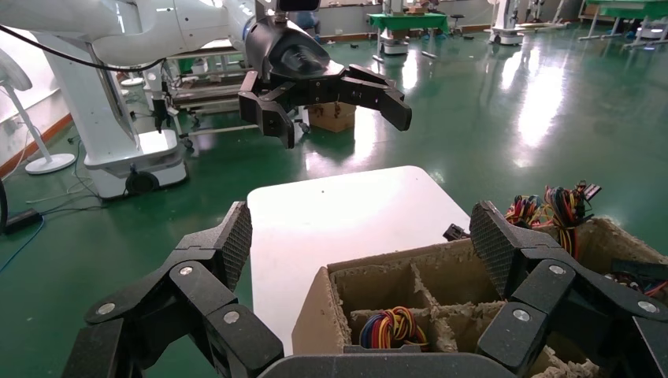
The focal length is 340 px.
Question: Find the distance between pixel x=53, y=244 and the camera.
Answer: 192 centimetres

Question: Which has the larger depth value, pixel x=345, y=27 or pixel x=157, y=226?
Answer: pixel x=345, y=27

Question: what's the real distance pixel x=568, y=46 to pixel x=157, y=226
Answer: 638 centimetres

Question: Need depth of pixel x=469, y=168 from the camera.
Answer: 248 centimetres

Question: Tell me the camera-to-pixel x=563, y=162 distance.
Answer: 250 centimetres

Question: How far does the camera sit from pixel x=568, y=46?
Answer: 543 centimetres

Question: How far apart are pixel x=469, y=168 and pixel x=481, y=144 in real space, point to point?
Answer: 43 centimetres

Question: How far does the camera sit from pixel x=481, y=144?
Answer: 279 centimetres

